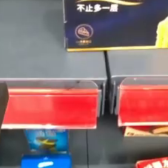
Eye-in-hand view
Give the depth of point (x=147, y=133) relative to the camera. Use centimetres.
60.1 cm

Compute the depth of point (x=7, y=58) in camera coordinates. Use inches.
9.3 in

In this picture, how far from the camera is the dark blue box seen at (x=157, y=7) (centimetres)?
21.5 cm

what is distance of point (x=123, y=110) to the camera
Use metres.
0.219 m

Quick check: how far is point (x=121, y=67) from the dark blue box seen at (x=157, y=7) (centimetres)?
6.1 cm

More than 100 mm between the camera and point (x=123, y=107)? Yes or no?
Yes

